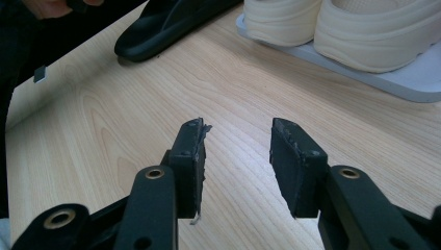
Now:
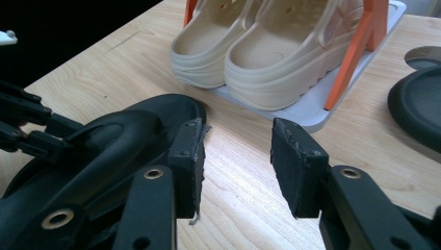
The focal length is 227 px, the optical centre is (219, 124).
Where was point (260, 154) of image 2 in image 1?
[361, 125]
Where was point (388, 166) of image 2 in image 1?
out of view
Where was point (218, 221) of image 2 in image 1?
hidden
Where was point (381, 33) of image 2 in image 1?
out of view
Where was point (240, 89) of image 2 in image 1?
[343, 42]
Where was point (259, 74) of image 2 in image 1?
[378, 20]
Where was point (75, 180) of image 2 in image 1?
moved
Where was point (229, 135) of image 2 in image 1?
[316, 101]
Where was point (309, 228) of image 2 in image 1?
out of view
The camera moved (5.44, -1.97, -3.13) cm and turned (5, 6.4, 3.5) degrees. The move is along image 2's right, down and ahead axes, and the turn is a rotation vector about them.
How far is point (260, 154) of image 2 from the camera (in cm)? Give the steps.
Match in image 1: (361, 125)
Lens distortion: small
With the camera's turn undone = (361, 125) rotated by (-5, -6.4, -3.5) degrees = (329, 137)
Parallax in x = 329 - 260 = 69 px
Pixels from centre = 329 - 219 = 110 px
Depth = (focal length · move right - pixels from centre · move ahead) / parallax = (227 · 5.44 - 110 · (-3.13)) / 69 = (1234.88 - (-344.3)) / 69 = 1579.18 / 69 = 22.9 cm
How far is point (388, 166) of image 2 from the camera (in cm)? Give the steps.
Match in image 1: out of view, so can't triangulate
Depth by eye ≈ 19.1 cm
